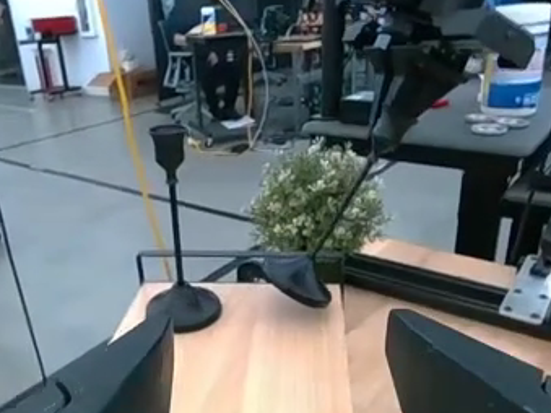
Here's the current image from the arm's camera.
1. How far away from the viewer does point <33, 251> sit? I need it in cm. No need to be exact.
294 cm.
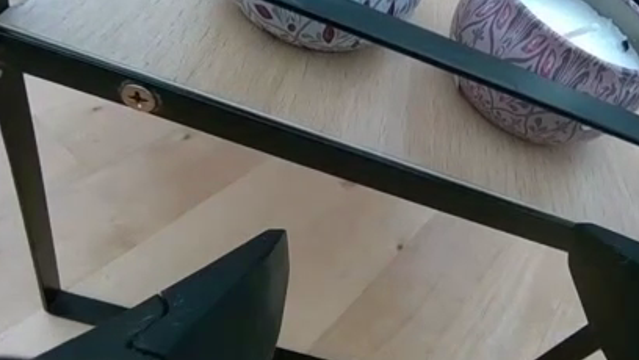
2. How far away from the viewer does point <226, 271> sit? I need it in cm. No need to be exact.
9 cm.
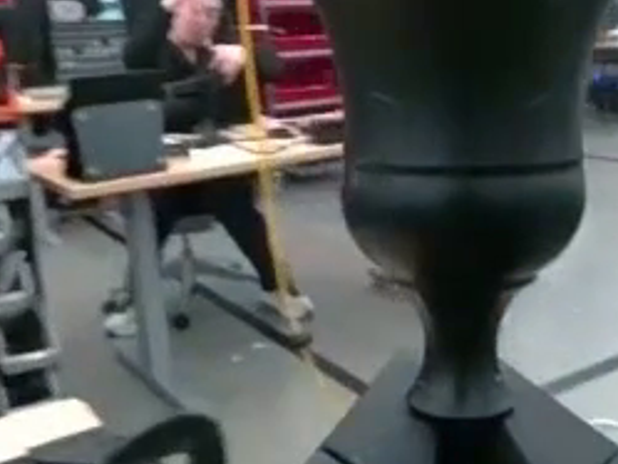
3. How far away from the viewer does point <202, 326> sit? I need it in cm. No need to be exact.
350 cm.
